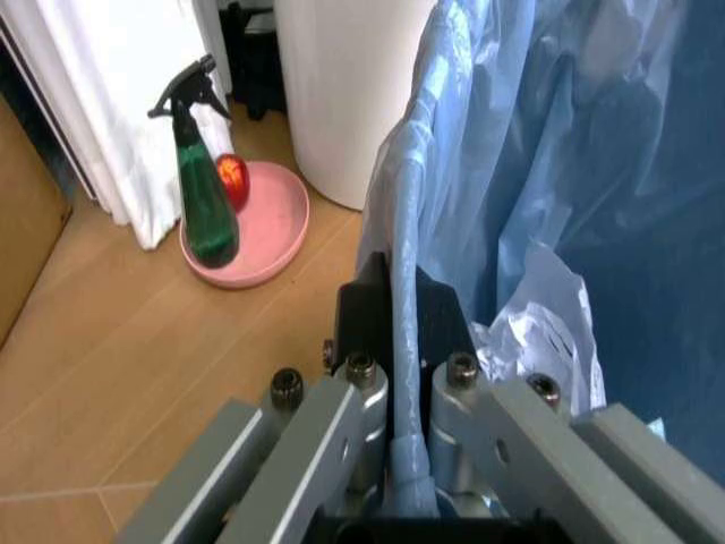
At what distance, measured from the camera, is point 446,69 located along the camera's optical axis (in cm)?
13.0

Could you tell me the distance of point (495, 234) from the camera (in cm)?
23.2

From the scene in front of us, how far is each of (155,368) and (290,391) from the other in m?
0.489

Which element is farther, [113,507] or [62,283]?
[62,283]

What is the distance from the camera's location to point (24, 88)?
0.559 meters

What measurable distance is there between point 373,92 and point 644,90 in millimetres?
377

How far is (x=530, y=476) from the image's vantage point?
0.225 ft

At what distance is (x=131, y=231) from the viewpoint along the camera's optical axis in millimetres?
615

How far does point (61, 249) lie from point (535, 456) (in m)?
0.743

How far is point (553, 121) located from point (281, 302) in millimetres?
430

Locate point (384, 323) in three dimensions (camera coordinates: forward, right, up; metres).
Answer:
(0.107, 0.007, -0.011)

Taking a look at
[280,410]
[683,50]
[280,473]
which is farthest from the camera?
[683,50]

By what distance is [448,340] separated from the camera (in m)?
0.100

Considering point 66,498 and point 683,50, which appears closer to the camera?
point 683,50

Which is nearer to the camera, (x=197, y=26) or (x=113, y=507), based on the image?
(x=113, y=507)

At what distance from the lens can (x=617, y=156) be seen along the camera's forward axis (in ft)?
0.636

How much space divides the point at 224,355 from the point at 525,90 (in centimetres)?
44.9

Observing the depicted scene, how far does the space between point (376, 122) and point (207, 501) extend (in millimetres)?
511

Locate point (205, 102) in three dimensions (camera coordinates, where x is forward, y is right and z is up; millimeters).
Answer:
(468, -199, 165)

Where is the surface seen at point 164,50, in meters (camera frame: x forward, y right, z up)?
(0.498, -0.268, 0.229)

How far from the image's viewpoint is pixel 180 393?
1.572ft

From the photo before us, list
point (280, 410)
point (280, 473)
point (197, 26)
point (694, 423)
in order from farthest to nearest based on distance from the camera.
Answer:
point (197, 26)
point (694, 423)
point (280, 410)
point (280, 473)

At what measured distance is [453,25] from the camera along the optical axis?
0.135m
